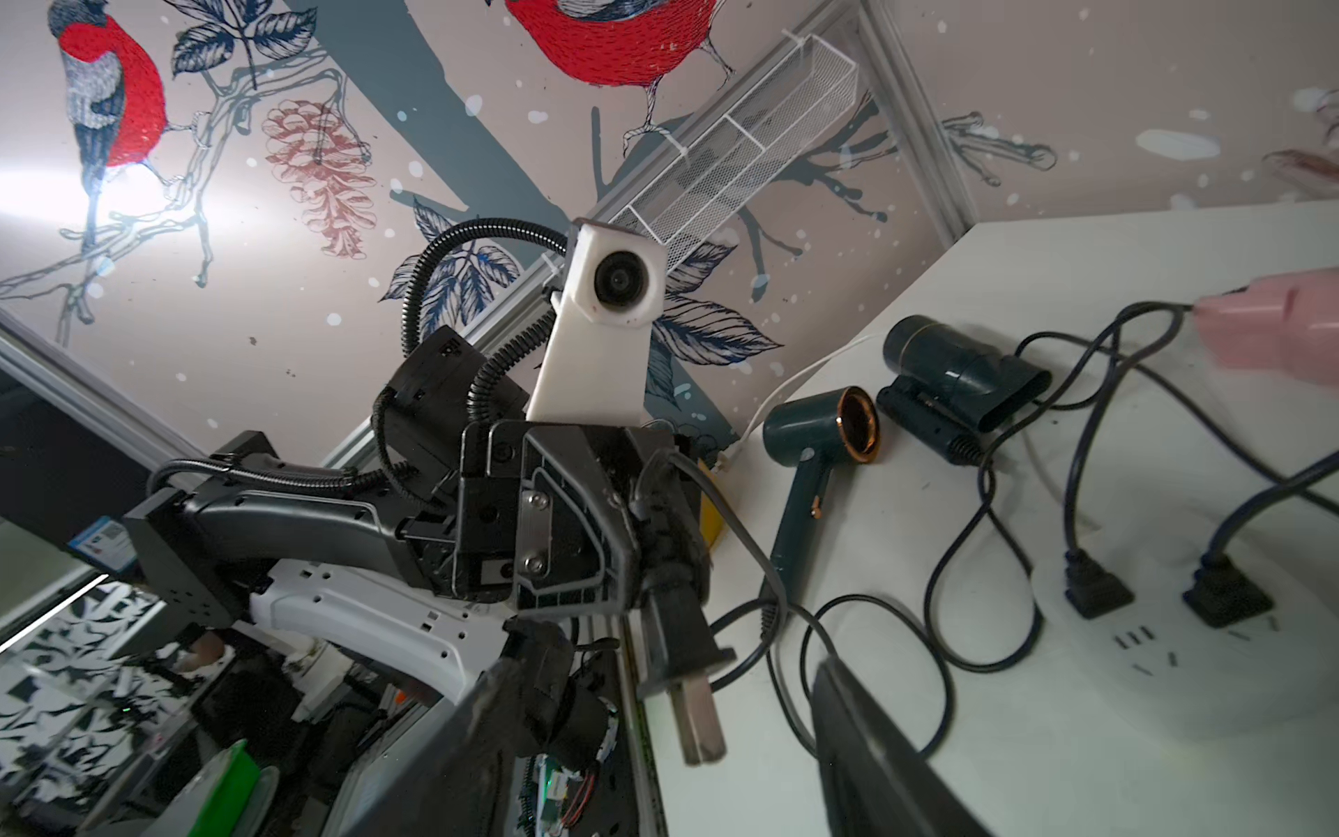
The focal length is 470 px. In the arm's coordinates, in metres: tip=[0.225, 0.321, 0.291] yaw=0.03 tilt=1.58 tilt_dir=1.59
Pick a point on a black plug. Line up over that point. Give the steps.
Black plug: pixel (676, 630)
Going straight down, the gripper lands at: (692, 704)
Error right in the picture ≈ 0.000 m
Error up in the picture ≈ 0.012 m
Picture right, in the arm's axes = (cos(yaw), sin(yaw)) = (cos(0.03), sin(0.03)) = (1.000, 0.030)
Picture up, in the arm's axes = (-sin(yaw), cos(yaw)) = (-0.030, 1.000)
Move = error right * picture right + error up * picture up = 0.000 * (1.000, 0.030) + 0.012 * (-0.030, 1.000) = (0.000, 0.012) m
New position = tip + move = (0.225, 0.321) + (0.000, 0.012) = (0.225, 0.333) m
Length of the move = sqrt(0.000^2 + 0.012^2) = 0.012 m
Lined up already (within 0.02 m)? 0.012 < 0.02, so yes
